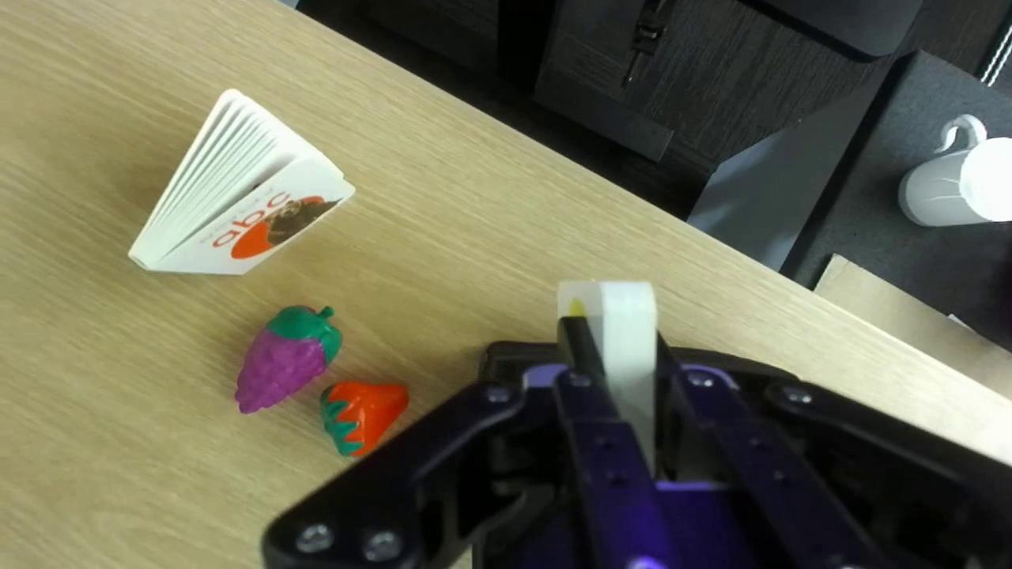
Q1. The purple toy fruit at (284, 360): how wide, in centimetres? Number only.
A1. 4.1

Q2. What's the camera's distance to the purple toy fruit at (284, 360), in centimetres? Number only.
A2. 32.1

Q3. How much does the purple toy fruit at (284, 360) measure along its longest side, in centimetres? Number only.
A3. 6.5

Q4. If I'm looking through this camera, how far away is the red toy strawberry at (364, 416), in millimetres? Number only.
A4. 327

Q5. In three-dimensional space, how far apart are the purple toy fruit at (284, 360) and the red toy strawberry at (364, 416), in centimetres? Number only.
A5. 5.4

